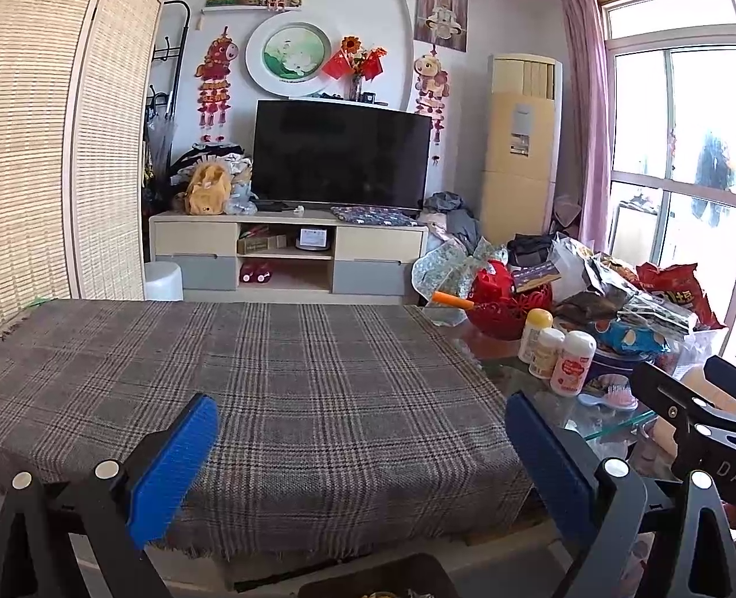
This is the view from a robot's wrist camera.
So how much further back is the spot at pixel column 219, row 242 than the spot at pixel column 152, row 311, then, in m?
0.98
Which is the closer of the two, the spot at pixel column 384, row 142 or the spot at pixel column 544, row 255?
spot at pixel column 544, row 255
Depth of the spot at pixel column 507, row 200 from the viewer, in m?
1.99
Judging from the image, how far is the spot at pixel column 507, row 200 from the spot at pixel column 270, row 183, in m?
1.44
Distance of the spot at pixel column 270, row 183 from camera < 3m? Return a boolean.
true
